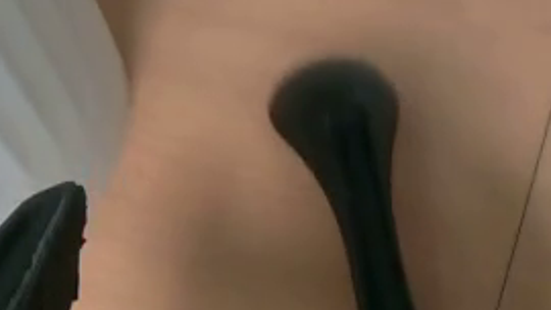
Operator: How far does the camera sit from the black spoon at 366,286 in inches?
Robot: Maybe 7.7 inches.
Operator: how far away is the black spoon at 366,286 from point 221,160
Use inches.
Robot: Looks like 2.8 inches.
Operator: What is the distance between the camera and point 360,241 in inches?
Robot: The depth is 8.0 inches.
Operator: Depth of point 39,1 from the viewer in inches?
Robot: 7.5 inches from the camera.
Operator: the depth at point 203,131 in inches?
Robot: It's 9.5 inches away.
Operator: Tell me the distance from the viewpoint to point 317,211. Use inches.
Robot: Somewhere near 8.7 inches.
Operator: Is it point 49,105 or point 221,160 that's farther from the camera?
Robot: Point 221,160 is further.
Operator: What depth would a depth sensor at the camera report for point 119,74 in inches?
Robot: That's 9.5 inches.
